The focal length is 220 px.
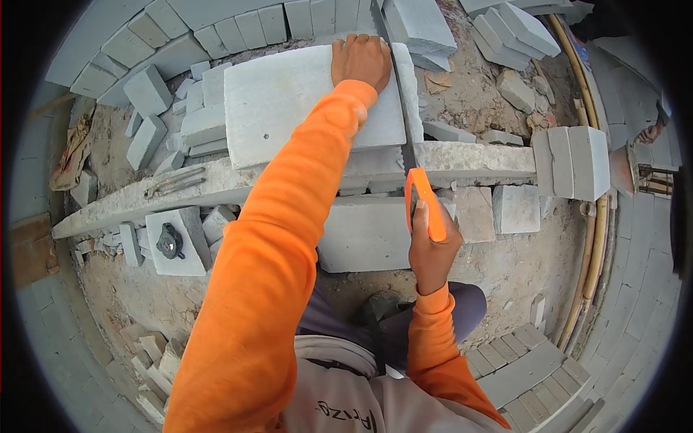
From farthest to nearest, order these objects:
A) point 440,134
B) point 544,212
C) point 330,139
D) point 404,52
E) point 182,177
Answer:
point 544,212 > point 440,134 > point 182,177 > point 404,52 > point 330,139

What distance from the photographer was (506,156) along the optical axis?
48.2cm

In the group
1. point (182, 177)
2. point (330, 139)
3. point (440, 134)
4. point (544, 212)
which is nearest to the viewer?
point (330, 139)

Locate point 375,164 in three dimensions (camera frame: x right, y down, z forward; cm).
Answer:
(5.5, -12.1, 45.7)

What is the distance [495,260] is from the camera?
2.534 ft

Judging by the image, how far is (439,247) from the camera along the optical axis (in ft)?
0.945

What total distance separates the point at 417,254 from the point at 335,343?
306 mm

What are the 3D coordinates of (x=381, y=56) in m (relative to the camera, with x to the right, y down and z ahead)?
(0.049, -0.249, 0.262)

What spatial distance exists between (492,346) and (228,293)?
4.043ft

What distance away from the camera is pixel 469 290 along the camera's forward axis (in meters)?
0.450

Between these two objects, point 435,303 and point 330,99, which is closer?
point 330,99

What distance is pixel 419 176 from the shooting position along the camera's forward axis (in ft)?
1.049

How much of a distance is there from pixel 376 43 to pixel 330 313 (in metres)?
0.545

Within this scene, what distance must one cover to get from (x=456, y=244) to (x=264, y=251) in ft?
0.816

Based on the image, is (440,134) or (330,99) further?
(440,134)

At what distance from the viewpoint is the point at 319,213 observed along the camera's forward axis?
22.1cm

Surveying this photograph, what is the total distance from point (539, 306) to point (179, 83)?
6.709 ft

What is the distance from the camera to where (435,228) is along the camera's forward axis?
0.293m

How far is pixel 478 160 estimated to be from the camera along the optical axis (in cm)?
48.0

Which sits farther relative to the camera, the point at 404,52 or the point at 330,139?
the point at 404,52

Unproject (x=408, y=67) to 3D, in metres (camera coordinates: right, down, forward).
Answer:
(0.103, -0.272, 0.309)

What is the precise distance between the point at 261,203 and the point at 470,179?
0.717 m

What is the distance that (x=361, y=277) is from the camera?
2.392ft
